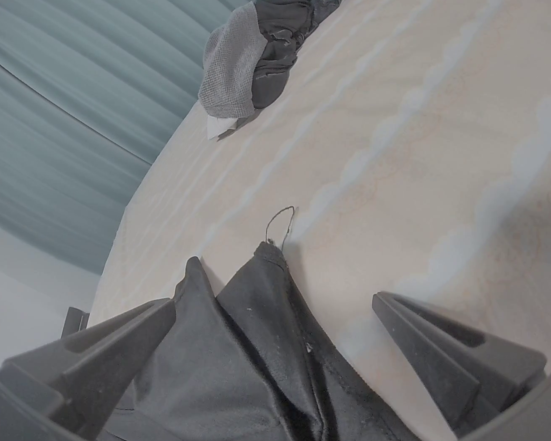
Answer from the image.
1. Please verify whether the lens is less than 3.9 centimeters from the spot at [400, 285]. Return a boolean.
False
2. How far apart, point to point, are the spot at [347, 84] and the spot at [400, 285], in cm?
16.6 centimeters or so.
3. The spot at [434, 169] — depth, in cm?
9.1 centimeters from the camera.
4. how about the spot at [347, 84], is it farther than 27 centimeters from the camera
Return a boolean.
False
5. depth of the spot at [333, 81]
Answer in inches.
Maybe 7.1 inches.
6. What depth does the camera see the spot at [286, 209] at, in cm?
16.0 centimeters, roughly.
